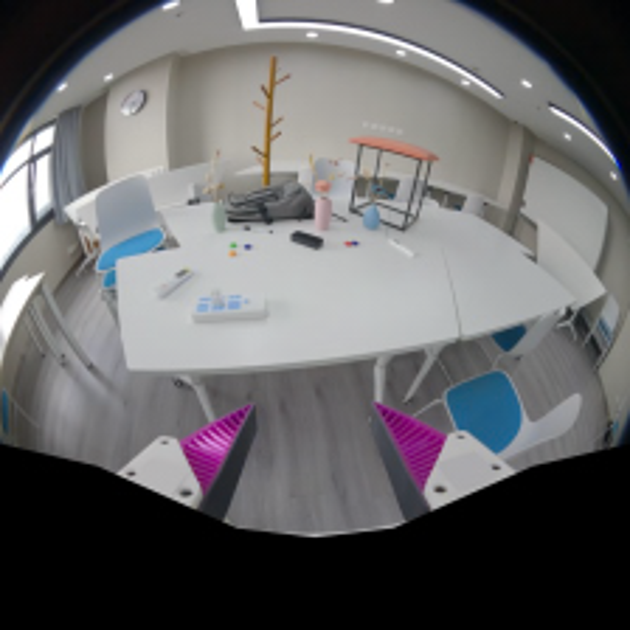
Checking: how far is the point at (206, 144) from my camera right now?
I'd say 2.32 m.
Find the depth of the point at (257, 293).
It's 0.69 m away.
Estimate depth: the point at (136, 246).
I'd say 1.06 m.
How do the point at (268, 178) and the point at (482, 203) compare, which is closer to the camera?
Looks like the point at (268, 178).
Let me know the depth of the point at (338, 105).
I'd say 2.23 m.
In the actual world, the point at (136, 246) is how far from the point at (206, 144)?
They're about 2.20 m apart.
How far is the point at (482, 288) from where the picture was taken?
Estimated at 0.90 m.
